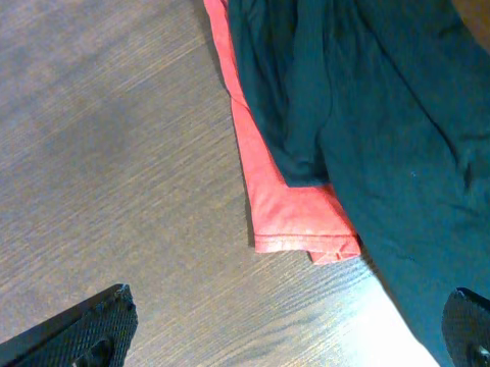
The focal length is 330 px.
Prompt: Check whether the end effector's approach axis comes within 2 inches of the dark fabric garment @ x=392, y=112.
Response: Nope.

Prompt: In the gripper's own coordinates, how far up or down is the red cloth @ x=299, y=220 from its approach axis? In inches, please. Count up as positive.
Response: -3

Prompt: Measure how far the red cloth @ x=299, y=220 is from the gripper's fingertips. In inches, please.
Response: 8

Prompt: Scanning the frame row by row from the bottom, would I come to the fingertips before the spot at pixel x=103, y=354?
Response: Nope.

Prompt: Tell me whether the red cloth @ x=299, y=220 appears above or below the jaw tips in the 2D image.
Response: Above.

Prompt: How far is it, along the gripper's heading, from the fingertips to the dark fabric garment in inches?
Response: 9

